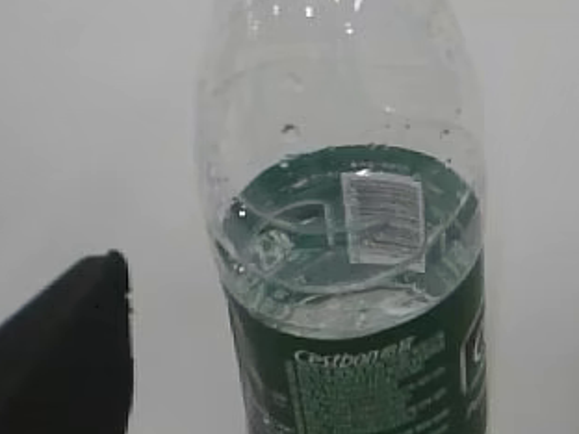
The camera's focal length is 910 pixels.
Query: point (x=154, y=321) or the bottle at pixel (x=351, y=223) nearer to camera
Result: The bottle at pixel (x=351, y=223)
Query: Quick one: depth of point (x=15, y=143)?
Result: 14.8 in
Query: What margin of depth does point (x=186, y=130) have over point (x=331, y=390)?
Result: 7.1 in
